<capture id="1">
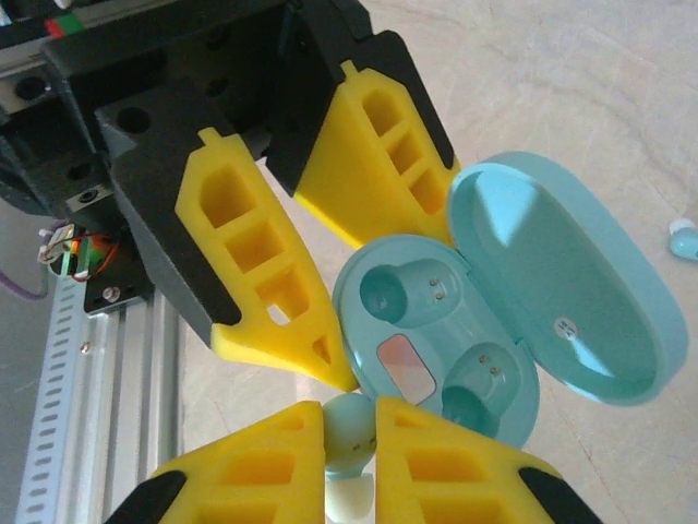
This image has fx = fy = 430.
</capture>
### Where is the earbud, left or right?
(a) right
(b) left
a

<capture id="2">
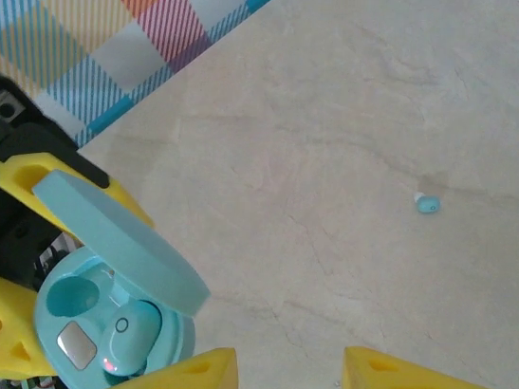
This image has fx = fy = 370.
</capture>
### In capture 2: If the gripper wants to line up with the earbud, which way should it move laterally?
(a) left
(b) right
a

